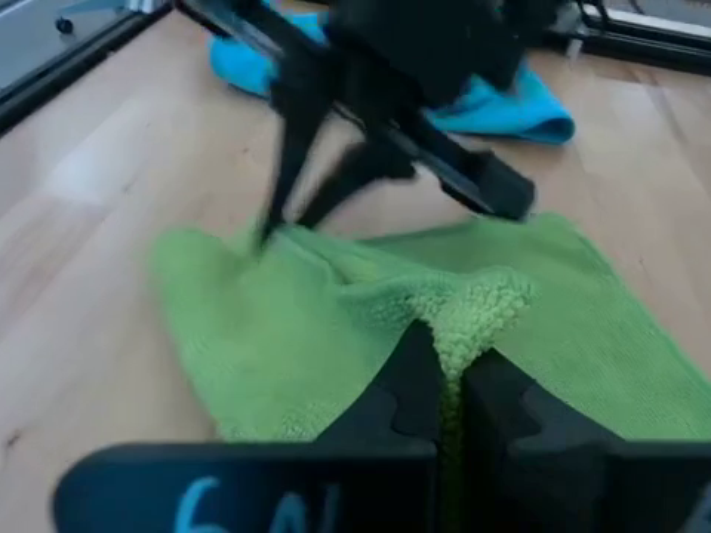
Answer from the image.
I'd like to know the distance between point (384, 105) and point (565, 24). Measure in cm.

about 41 centimeters

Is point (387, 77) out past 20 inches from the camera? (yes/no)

no

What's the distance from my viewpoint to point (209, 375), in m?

about 0.20 meters

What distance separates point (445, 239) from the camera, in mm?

about 269 millimeters

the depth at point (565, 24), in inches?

about 19 inches

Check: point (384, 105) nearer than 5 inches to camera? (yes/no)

no

